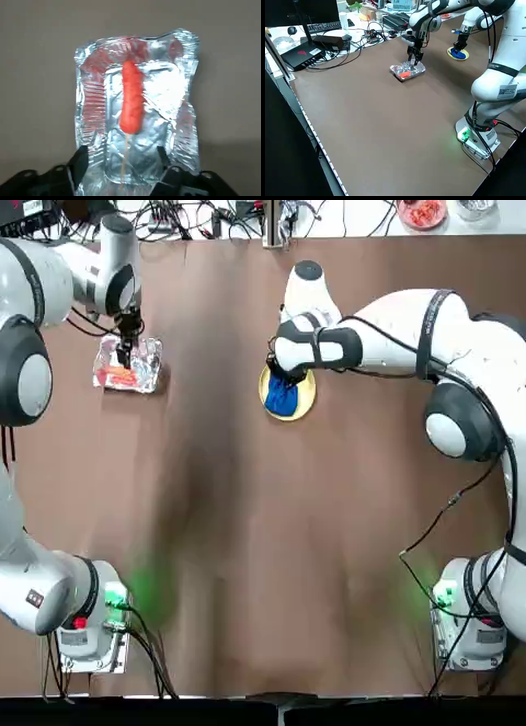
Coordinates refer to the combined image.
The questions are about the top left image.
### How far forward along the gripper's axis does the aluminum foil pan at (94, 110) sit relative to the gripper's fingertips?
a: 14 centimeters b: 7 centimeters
b: 7 centimeters

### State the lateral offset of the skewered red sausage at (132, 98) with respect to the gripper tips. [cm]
Right by 1 centimeter

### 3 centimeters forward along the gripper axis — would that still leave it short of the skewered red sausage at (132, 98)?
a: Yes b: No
a: Yes

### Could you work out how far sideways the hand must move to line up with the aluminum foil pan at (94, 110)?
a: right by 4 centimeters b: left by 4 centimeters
b: left by 4 centimeters

